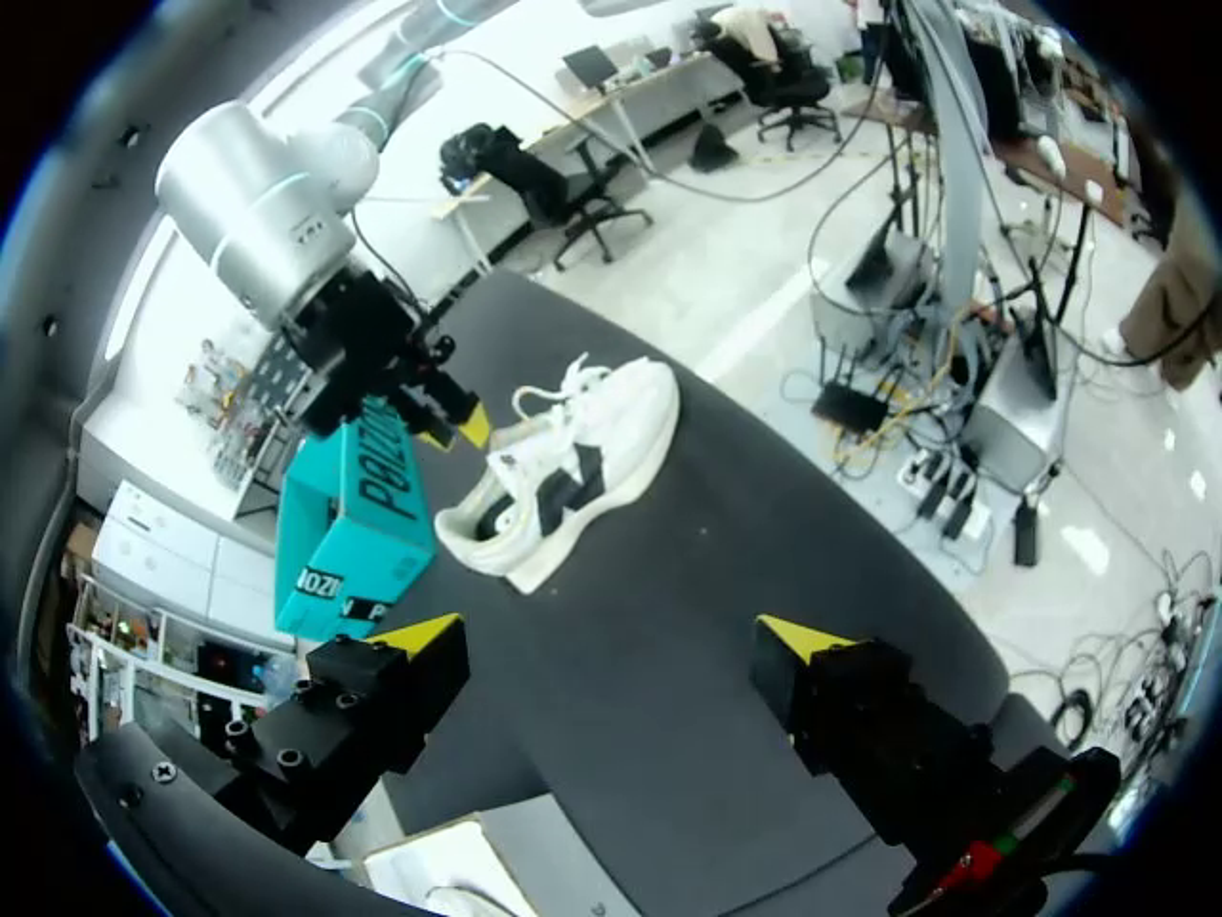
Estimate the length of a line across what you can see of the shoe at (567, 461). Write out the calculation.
Real span ≈ 26.0 cm
Opposite edges: (496, 575), (632, 361)
Apparent span = √((632 - 496)² + (575 - 361)²) = 254 px
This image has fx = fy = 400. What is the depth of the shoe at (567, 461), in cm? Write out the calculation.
Distance from the camera = focal length · real span / apparent span = 400 · 26.0 / 254 = 40.9 cm
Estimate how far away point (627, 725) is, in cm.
30.5
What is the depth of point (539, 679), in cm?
36.6
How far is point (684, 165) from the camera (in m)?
2.360
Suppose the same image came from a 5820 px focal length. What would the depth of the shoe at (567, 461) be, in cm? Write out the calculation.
Distance from the camera = focal length · real span / apparent span = 5820 · 26.0 / 254 = 595.7 cm
